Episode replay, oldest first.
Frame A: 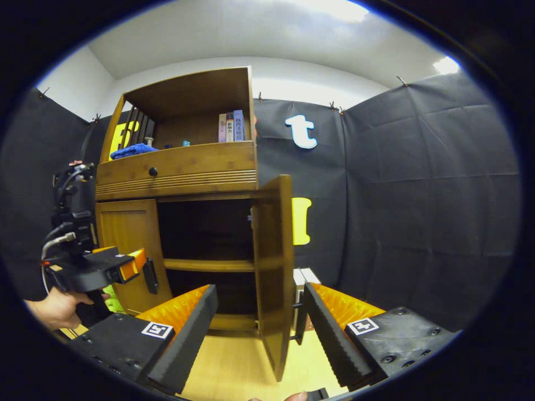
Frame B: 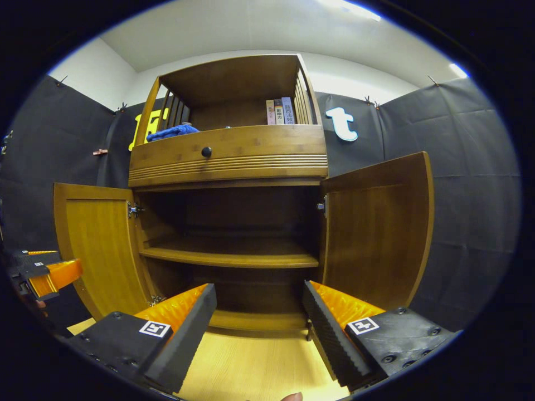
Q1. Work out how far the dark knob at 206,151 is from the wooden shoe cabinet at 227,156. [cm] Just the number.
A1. 5.2

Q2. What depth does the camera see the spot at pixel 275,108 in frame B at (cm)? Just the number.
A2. 63.1

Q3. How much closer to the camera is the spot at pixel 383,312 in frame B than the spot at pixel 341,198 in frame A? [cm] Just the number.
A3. 100.7

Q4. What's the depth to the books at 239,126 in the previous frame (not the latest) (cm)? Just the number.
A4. 66.8

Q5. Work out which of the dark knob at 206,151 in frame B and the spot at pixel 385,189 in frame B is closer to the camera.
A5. spot at pixel 385,189 in frame B

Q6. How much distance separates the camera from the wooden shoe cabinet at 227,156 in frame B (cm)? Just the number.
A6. 40.6

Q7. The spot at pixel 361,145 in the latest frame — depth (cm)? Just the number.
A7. 96.3

